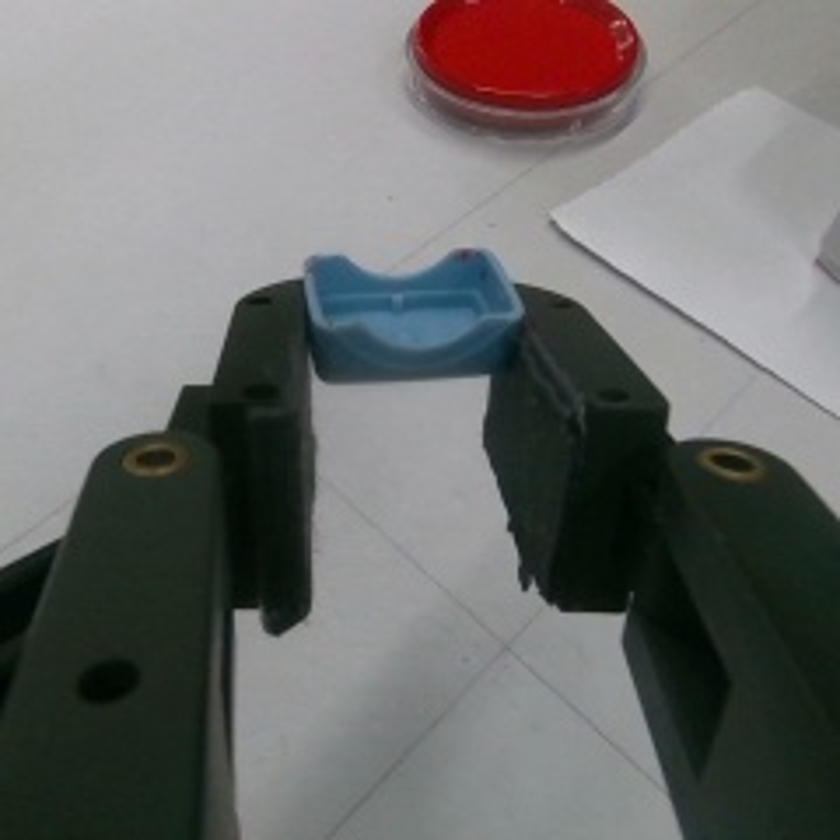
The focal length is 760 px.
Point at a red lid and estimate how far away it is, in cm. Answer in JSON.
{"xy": [516, 54], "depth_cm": 25.4}
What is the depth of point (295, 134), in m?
0.25
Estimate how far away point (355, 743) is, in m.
0.14
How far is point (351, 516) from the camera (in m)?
0.17
